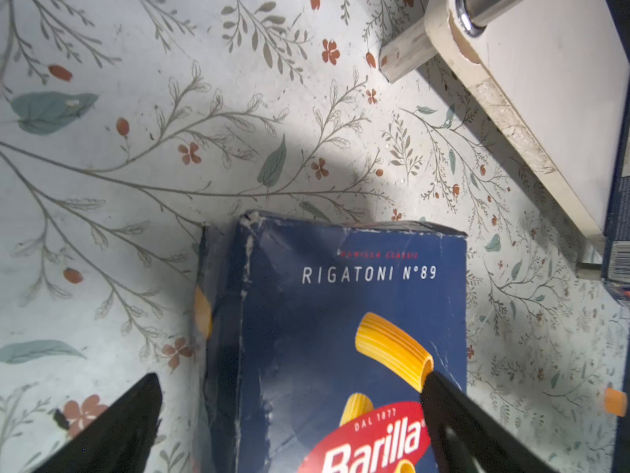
fingertip offset to the narrow pasta box at (321, 305) (centimetres; positive means right and down and forward) ... [+1.4, -1.3, +2.6]
